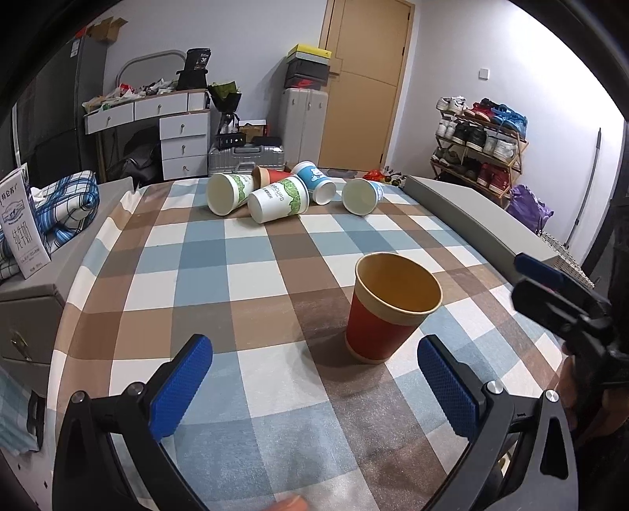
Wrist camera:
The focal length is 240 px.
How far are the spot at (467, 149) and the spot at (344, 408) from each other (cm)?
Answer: about 174.0 cm
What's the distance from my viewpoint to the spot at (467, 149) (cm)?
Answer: about 125.4 cm
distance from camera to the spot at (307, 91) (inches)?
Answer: about 52.3 in
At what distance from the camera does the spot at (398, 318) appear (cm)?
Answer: about 15.5 cm
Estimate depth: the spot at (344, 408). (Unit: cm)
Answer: about 17.1 cm
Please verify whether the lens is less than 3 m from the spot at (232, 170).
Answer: yes
